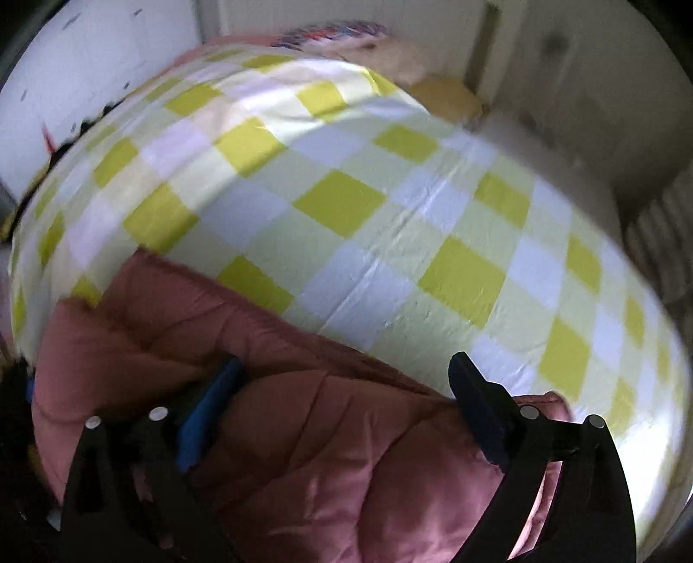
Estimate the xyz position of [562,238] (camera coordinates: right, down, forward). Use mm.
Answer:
(218, -49, 210)

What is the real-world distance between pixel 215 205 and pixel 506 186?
278mm

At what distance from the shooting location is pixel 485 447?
0.068 m

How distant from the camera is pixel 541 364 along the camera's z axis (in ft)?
0.509

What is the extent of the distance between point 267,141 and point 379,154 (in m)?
0.113

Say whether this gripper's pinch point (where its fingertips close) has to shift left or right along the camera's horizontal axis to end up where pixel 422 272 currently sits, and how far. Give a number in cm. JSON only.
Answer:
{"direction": "right", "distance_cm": 4.9}

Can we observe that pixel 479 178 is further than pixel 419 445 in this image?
Yes

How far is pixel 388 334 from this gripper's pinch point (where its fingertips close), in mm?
39

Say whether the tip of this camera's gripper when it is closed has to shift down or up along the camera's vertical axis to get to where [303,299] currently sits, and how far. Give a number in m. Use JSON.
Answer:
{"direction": "up", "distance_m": 0.029}

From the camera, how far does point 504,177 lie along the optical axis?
23.8cm

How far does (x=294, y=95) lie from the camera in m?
0.275

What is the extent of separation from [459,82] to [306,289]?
3.338 feet

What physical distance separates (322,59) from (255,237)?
0.326 m

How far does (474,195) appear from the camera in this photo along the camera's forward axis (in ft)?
0.719

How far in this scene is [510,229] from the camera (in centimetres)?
20.5

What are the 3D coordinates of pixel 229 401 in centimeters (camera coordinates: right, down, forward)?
(-4.6, 4.4, 8.9)

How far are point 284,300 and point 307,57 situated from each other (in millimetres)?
370

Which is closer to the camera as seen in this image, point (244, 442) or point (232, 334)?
point (244, 442)

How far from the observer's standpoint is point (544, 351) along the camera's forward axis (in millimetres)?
160

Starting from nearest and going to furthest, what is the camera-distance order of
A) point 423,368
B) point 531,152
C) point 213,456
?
point 213,456 → point 423,368 → point 531,152

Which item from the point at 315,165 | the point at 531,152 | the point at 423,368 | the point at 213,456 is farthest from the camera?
the point at 531,152

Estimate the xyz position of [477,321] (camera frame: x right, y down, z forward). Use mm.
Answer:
(86, 24, 167)

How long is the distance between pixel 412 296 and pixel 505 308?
0.240ft

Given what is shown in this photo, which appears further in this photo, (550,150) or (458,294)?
(550,150)

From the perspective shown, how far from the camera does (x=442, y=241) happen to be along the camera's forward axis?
0.634 ft

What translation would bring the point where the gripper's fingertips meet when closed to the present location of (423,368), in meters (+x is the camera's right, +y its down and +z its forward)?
(0.043, 0.013, 0.024)

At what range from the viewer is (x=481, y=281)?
7.12 inches
